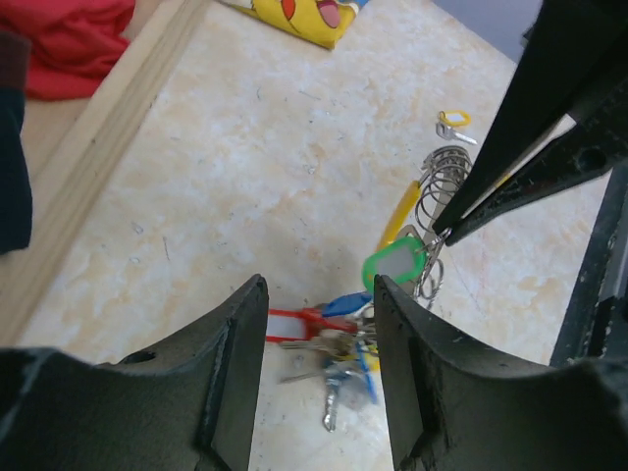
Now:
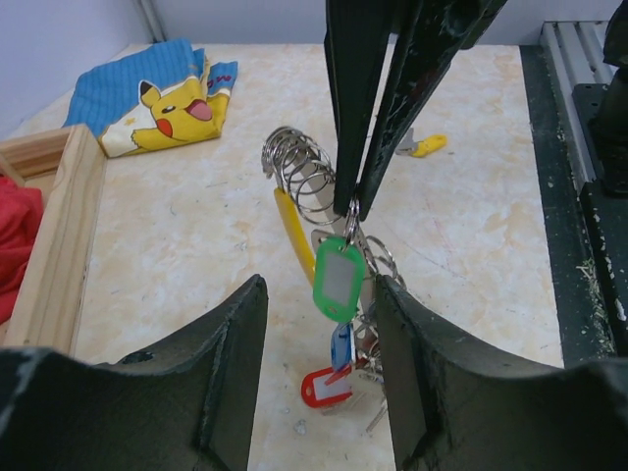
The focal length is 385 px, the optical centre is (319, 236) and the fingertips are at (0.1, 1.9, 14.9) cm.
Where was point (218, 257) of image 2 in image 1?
[284, 166]
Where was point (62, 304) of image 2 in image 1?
[128, 121]
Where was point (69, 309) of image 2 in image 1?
[130, 129]
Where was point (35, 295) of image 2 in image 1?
[116, 100]
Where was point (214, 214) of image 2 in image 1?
[296, 122]
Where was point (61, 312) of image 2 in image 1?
[125, 128]
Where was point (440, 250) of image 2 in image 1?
[475, 280]
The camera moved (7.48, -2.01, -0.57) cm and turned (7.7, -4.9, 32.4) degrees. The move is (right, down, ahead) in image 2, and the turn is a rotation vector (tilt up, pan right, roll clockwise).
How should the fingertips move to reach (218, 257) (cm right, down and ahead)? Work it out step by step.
In image 1: (284, 166)
Lens distortion: small
With the camera's turn undone = (284, 166) rotated by (-7.7, 4.9, -32.4) degrees = (298, 236)
Shift in x = 298 - 218 = 80 px
Pixels from centre = 298 - 319 = -21 px
Depth = (focal length * move right - pixels from centre * move ahead) / shift = (385 * 7.48 - (-21) * (-0.57)) / 80 = (2879.8 - 11.97) / 80 = 2867.83 / 80 = 35.8 cm
Right of the camera = (x - centre x) * depth / focal length = (218 - 319) * 35.8 / 385 = -9.4 cm
Down from the camera = (y - centre y) * depth / focal length = (257 - 236) * 35.8 / 385 = 2.0 cm
Offset = (right, down, depth) - fingertips = (-9.4, 2.0, 35.8) - (0.1, 1.9, 14.9) = (-9.5, 0.1, 20.9) cm
Between the fingers? no
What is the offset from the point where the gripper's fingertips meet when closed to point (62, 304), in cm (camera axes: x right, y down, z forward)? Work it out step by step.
In image 1: (128, 121)
Lens distortion: small
With the camera's turn undone = (128, 121) rotated by (-7.7, 4.9, -32.4) degrees = (152, 280)
Shift in x = 152 - 62 = 90 px
Pixels from centre = 152 - 319 = -167 px
Depth = (focal length * move right - pixels from centre * move ahead) / shift = (385 * 7.48 - (-167) * (-0.57)) / 90 = (2879.8 - 95.19) / 90 = 2784.61 / 90 = 30.9 cm
Right of the camera: about -20.9 cm
Down from the camera: about 5.6 cm
Offset = (right, down, depth) - fingertips = (-20.9, 5.6, 30.9) - (0.1, 1.9, 14.9) = (-21.0, 3.7, 16.0) cm
Between the fingers? no
